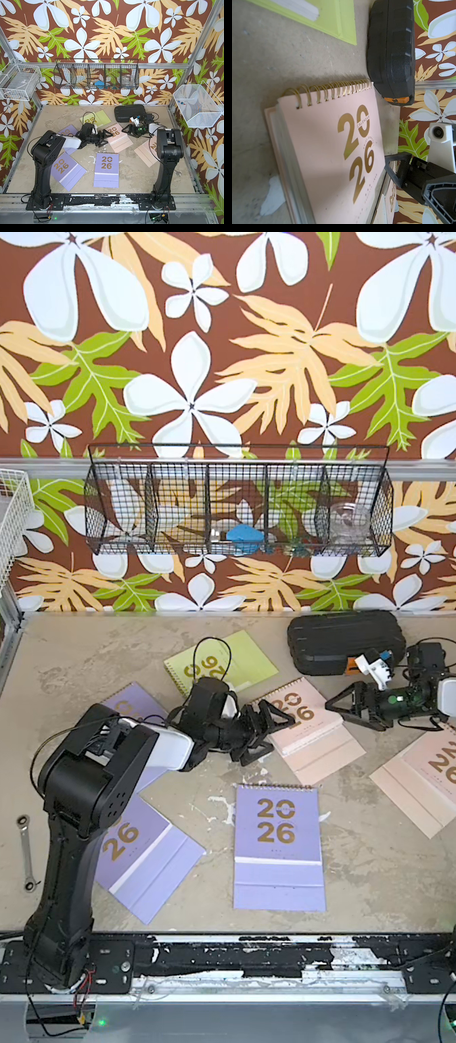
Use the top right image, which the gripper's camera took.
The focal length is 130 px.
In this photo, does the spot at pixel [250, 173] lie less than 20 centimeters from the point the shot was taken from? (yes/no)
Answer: Yes.
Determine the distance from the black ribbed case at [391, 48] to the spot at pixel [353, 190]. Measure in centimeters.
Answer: Around 17.0 centimeters, point to point.
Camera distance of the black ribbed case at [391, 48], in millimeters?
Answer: 167 millimeters, roughly.
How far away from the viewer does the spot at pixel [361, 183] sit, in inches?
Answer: About 5.2 inches from the camera.
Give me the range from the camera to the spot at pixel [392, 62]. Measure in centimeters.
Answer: About 16.8 centimeters.
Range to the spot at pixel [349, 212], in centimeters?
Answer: Around 11.5 centimeters.
